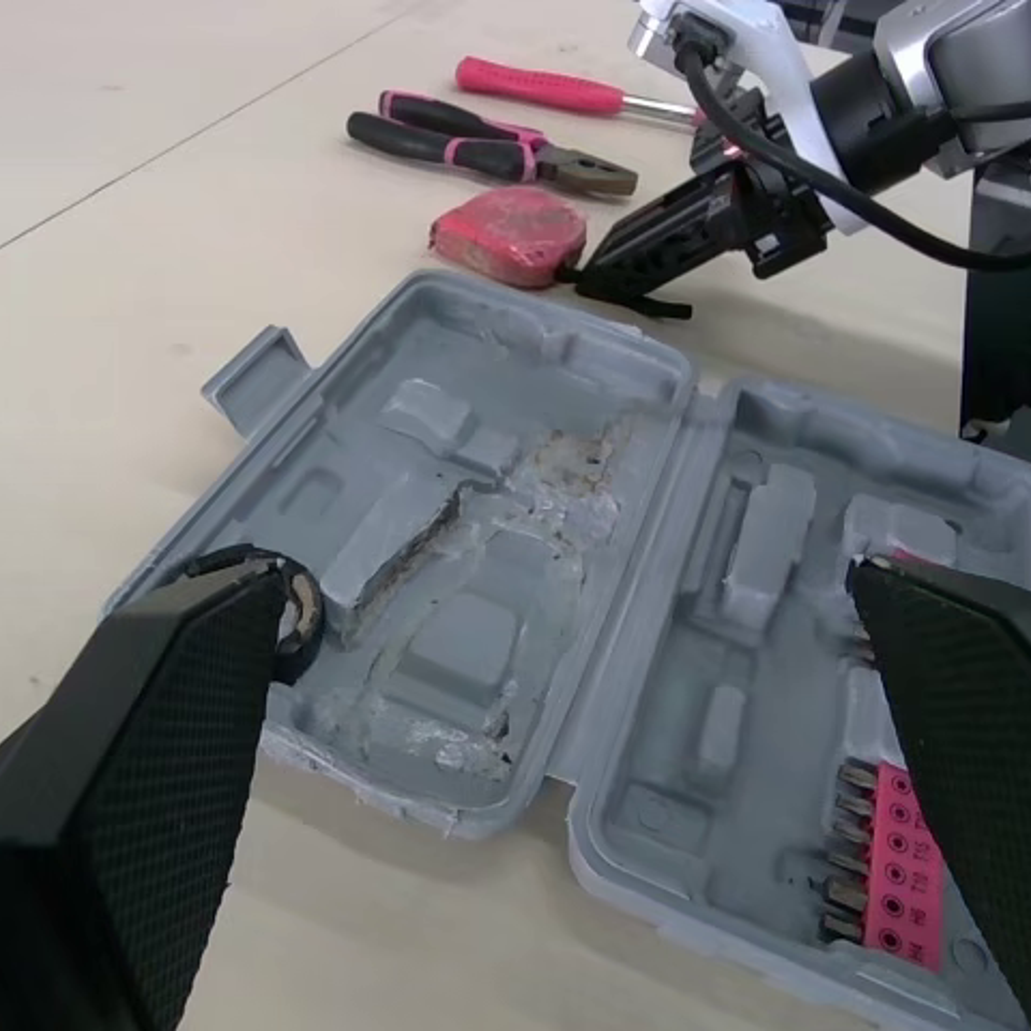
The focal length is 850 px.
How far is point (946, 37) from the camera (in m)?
0.266
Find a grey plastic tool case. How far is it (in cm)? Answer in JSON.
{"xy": [578, 557], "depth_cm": 25.9}
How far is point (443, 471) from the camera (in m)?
0.273
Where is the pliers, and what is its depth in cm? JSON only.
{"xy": [415, 127], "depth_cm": 43.8}
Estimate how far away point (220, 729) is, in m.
0.080
